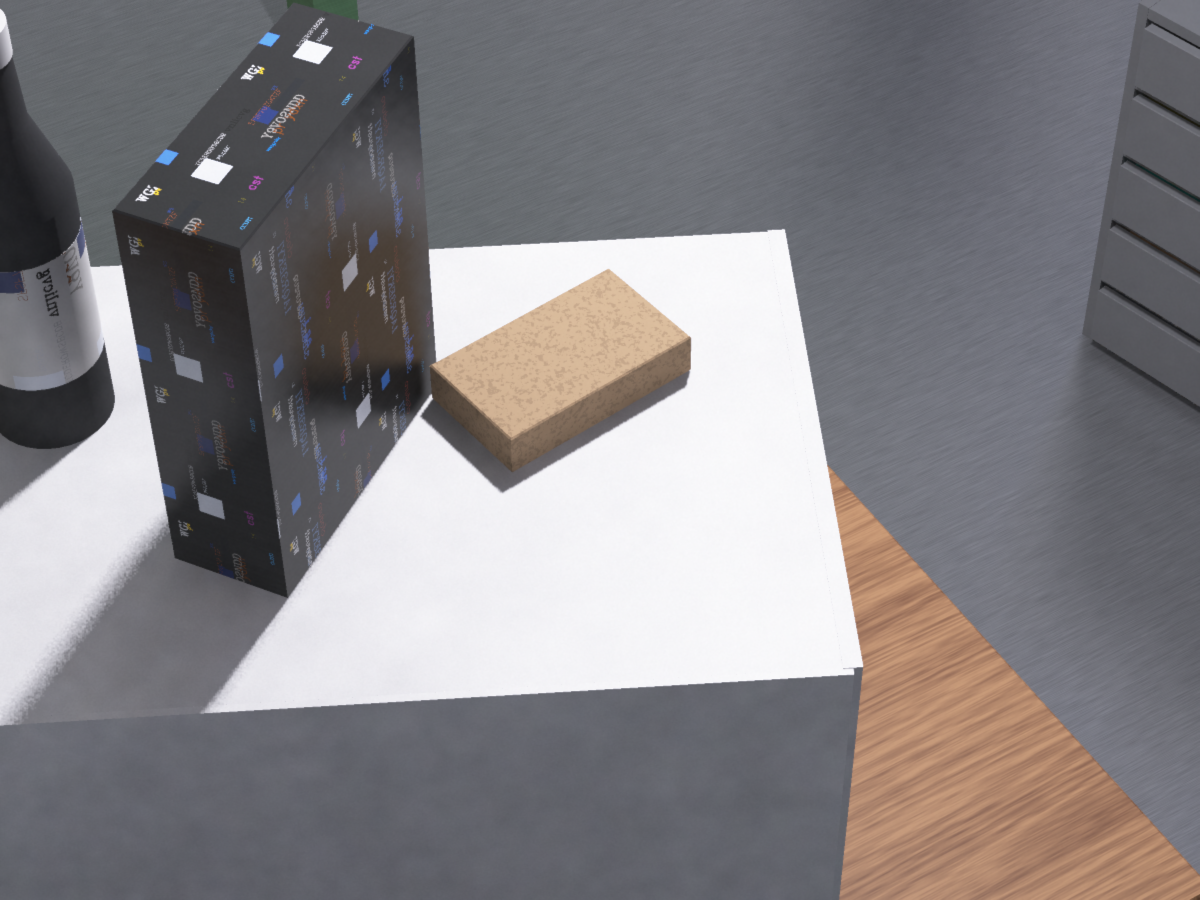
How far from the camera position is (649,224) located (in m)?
3.105

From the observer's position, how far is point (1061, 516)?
2786mm

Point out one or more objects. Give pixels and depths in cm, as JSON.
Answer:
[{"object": "box", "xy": [560, 369], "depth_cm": 129.4}]

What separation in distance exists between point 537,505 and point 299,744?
16.2 centimetres

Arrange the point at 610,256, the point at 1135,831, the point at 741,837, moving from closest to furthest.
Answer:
the point at 741,837 < the point at 610,256 < the point at 1135,831

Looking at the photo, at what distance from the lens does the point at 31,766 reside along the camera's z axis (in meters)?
1.199

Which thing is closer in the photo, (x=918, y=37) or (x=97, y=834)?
(x=97, y=834)

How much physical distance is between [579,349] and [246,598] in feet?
0.677

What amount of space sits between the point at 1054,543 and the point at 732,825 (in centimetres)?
154.7

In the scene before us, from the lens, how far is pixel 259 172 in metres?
1.104

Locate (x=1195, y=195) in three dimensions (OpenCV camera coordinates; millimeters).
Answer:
(605, -259, 2731)

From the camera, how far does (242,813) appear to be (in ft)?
4.051

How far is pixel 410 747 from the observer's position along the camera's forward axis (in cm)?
120.8

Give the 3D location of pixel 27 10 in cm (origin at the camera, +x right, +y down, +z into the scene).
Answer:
(-72.3, -55.5, 339.3)

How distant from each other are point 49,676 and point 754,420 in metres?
0.356

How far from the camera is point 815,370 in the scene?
9.637ft

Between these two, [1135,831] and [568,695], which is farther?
[1135,831]

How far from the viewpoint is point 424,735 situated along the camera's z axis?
120.3cm
